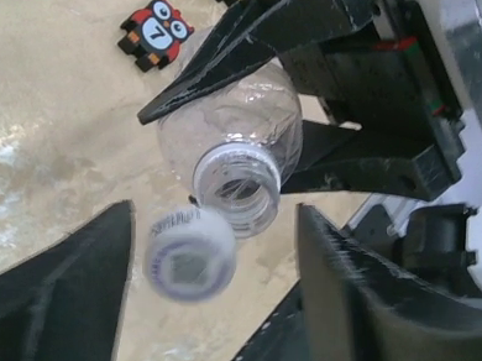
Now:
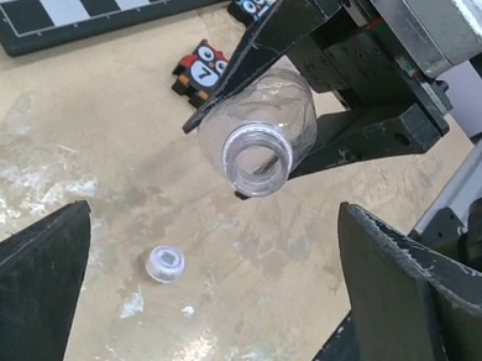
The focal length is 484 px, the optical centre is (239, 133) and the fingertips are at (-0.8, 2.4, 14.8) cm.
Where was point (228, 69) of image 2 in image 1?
[206, 56]
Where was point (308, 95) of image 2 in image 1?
[297, 105]
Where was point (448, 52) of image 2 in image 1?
out of view
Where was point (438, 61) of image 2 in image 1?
out of view
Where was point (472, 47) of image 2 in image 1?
out of view
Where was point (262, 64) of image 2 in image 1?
[254, 62]
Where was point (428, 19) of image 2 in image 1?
out of view
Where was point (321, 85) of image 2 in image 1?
[307, 88]
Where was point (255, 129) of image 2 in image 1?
[242, 152]
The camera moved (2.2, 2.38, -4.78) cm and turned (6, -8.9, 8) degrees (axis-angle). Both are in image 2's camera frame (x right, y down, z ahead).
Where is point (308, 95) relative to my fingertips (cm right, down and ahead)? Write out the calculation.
In image 1: (297, 105)
Lens distortion: small
With the camera's turn undone = (297, 105) rotated by (-6, 8.9, -8) degrees = (374, 142)
Parallax in x = 374 - 308 = 66 px
Pixels from centre = 374 - 239 = 135 px
Depth = (focal length * move right - pixels from centre * move ahead) / parallax = (484 * 2.2 - 135 * (-4.78)) / 66 = (1064.8 - (-645.3)) / 66 = 1710.1 / 66 = 25.9 cm
Right of the camera = (x - centre x) * depth / focal length = (308 - 239) * 25.9 / 484 = 3.7 cm
Down from the camera = (y - centre y) * depth / focal length = (95 - 133) * 25.9 / 484 = -2.0 cm
From the fingertips = (right, down, depth) - fingertips = (3.7, -2.0, 25.9) - (-0.8, 2.4, 14.8) = (4.5, -4.4, 11.1) cm
Would the fingertips close on that exact spot? no
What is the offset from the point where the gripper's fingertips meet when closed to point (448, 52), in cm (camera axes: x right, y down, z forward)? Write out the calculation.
In image 1: out of view, so can't triangulate
Depth by eye ~ 16.8 cm
Right of the camera = (x - centre x) * depth / focal length = (448 - 239) * 16.8 / 484 = 7.3 cm
Down from the camera = (y - centre y) * depth / focal length = (52 - 133) * 16.8 / 484 = -2.8 cm
From the fingertips = (right, down, depth) - fingertips = (7.3, -2.8, 16.8) - (-0.8, 2.4, 14.8) = (8.1, -5.2, 2.0) cm
Would the fingertips close on that exact spot? no
